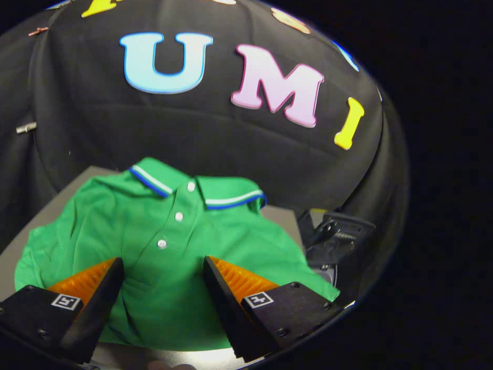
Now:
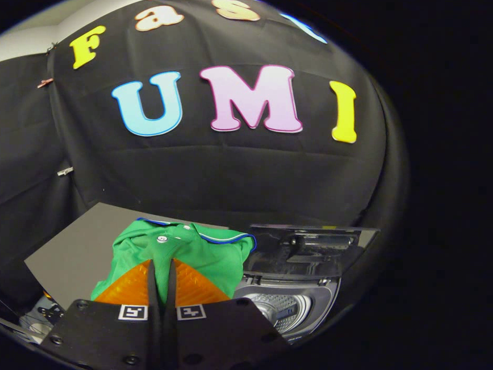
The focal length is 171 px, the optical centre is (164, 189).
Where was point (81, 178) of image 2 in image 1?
[45, 137]
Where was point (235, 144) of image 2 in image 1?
[249, 121]
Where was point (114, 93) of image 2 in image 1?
[123, 40]
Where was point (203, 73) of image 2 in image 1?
[240, 47]
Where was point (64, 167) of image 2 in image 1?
[25, 122]
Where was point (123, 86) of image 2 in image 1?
[139, 35]
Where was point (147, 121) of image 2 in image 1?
[156, 75]
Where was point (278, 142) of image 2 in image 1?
[290, 130]
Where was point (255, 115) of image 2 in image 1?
[279, 100]
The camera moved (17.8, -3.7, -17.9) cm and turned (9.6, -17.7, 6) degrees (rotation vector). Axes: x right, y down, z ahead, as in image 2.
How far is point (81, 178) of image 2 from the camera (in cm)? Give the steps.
Match in image 1: (45, 137)
Lens distortion: too large to triangulate
Depth by eye ≈ 110.3 cm
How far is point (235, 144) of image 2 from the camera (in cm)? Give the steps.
Match in image 1: (249, 121)
Lens distortion: too large to triangulate
Depth by eye ≈ 68.5 cm
